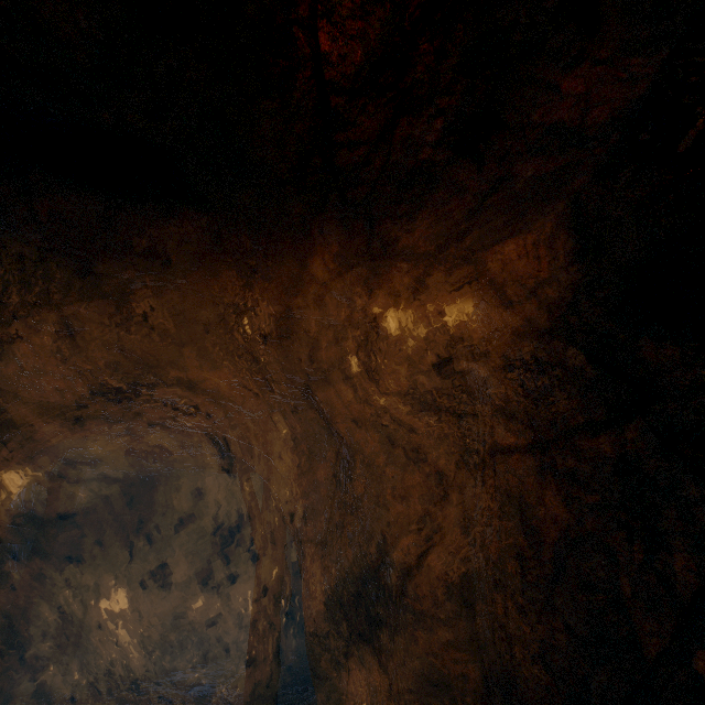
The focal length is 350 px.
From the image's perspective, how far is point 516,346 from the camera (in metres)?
2.64

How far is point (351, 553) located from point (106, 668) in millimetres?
8226

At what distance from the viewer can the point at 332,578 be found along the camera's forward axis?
4773 mm

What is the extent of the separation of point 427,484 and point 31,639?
1075 centimetres

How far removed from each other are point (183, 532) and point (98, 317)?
889 centimetres

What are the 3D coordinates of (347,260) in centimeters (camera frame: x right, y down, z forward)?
(-4, -68, 260)

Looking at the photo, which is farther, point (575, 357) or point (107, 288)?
point (107, 288)

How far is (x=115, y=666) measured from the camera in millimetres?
8070

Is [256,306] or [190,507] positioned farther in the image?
[190,507]

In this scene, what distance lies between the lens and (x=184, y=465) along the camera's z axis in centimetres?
862

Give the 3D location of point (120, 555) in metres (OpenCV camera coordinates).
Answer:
(-6.08, 5.33, 9.25)

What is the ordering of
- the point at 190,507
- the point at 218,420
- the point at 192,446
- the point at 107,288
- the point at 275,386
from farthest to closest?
the point at 190,507, the point at 192,446, the point at 218,420, the point at 275,386, the point at 107,288

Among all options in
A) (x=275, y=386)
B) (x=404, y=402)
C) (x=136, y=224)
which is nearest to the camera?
(x=136, y=224)

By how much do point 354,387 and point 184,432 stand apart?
3.88m

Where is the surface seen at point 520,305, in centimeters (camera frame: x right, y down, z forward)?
(117, -33, 246)

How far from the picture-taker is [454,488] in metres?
3.23

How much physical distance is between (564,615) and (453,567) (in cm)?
106

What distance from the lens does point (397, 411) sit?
405cm

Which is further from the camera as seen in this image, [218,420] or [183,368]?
[218,420]

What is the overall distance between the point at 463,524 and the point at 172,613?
9902mm

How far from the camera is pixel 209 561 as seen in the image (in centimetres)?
1001

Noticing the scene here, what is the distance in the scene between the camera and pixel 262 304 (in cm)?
309

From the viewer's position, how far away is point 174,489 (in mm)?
9859
